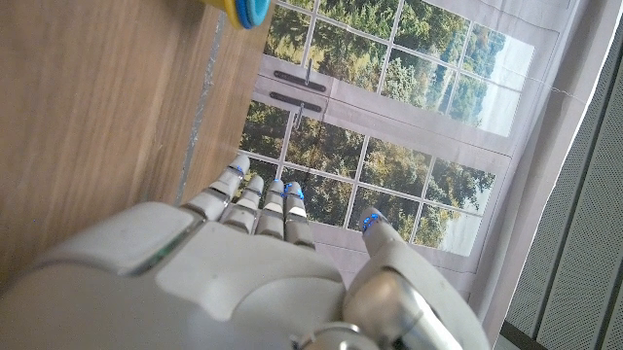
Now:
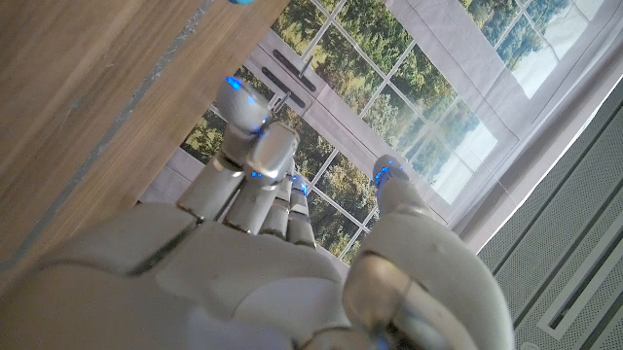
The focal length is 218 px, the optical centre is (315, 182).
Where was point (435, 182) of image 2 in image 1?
[481, 121]
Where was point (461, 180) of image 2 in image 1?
[509, 106]
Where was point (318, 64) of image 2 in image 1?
[319, 63]
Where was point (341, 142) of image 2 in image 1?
[368, 127]
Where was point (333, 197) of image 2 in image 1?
[382, 184]
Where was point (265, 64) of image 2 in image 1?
[271, 89]
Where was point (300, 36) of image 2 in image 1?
[292, 46]
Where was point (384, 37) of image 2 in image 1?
[372, 4]
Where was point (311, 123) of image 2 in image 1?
[333, 123]
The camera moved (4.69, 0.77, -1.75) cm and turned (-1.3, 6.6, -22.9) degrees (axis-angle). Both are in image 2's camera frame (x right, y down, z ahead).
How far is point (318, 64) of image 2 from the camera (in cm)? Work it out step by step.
In image 1: (319, 63)
Lens distortion: small, but non-square pixels can throw off triangulation
Estimated depth ≈ 53.2 cm
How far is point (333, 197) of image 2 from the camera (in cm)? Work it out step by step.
In image 1: (382, 184)
Lens distortion: small
Corrected for the turn = (382, 184) rotated by (1.3, -6.6, 22.9) degrees = (351, 200)
Disparity in x = 351 − 333 = 18 px
Pixels from centre = 351 − 315 = 36 px
Depth = (focal length × move right − pixels from centre × move ahead) / disparity = (218 × 4.69 − 36 × (-1.75)) / 18 = (1022.42 − (-63)) / 18 = 1085.42 / 18 = 60.3 cm
